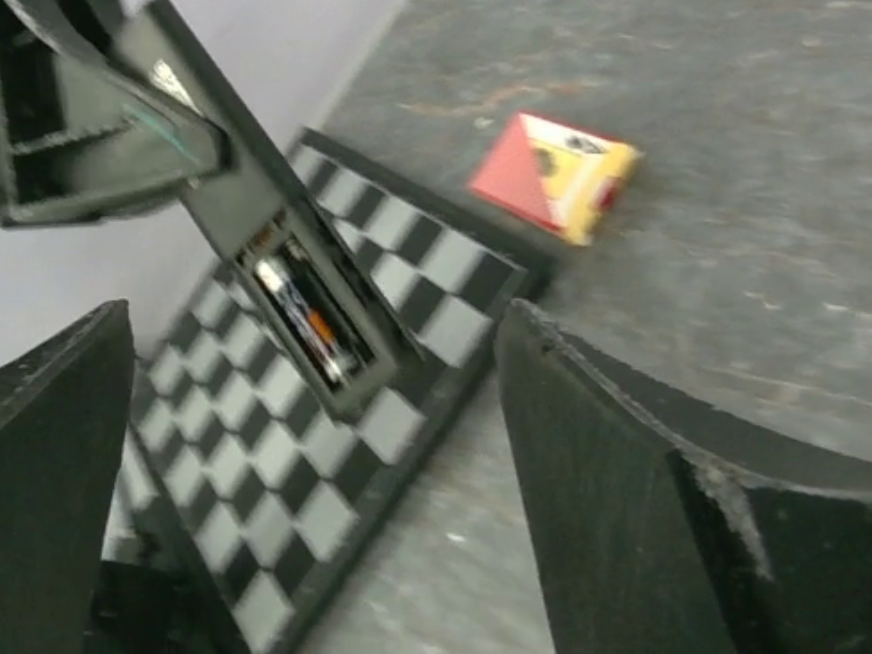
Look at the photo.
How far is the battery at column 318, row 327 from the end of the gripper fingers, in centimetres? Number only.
8.5
